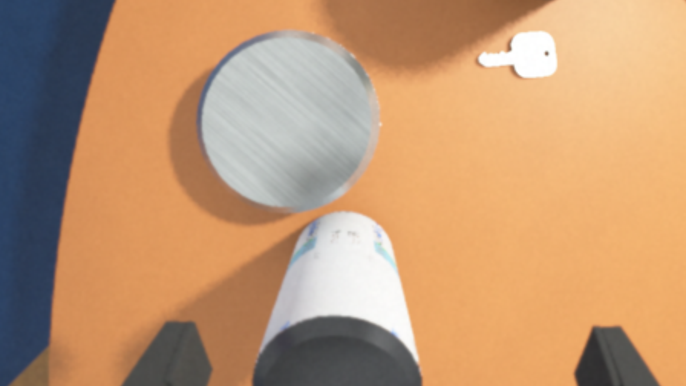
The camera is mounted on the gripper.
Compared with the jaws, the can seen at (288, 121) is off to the left.
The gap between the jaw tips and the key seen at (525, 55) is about 0.19 m.
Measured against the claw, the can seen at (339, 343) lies left.
